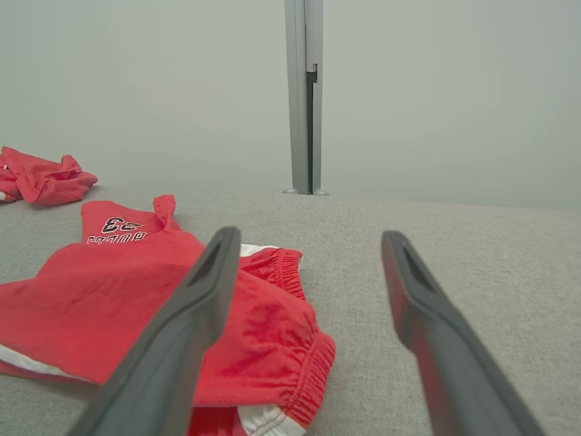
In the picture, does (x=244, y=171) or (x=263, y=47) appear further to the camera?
(x=244, y=171)

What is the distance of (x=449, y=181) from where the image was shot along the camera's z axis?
705 millimetres

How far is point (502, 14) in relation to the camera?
55.5cm

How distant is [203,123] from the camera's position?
0.776 metres

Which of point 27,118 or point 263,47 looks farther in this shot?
point 27,118

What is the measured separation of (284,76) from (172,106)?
25.2 cm

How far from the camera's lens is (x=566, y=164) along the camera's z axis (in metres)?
0.630

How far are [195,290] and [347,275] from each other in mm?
243

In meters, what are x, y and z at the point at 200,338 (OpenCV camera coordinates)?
(-0.019, 0.026, 0.079)

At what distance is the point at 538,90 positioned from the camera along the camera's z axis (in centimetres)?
59.0

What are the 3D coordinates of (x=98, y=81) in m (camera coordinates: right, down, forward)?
(-0.407, -0.291, 0.785)

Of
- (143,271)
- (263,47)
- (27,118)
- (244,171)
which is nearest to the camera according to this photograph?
(143,271)

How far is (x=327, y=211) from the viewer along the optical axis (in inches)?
17.13

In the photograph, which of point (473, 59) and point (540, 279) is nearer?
point (540, 279)

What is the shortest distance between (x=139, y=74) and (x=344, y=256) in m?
0.644

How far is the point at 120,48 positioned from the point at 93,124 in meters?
0.191

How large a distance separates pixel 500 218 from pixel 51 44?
0.911 meters

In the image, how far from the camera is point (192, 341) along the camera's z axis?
2.94 inches

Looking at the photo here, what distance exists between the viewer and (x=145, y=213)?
40.8 cm

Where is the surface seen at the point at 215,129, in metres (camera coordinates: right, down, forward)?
(-0.158, -0.190, 0.776)

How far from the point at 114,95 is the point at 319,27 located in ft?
1.512

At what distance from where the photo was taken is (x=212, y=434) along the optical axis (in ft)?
0.580

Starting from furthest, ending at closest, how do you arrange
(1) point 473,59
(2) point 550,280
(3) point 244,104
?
1. (3) point 244,104
2. (1) point 473,59
3. (2) point 550,280
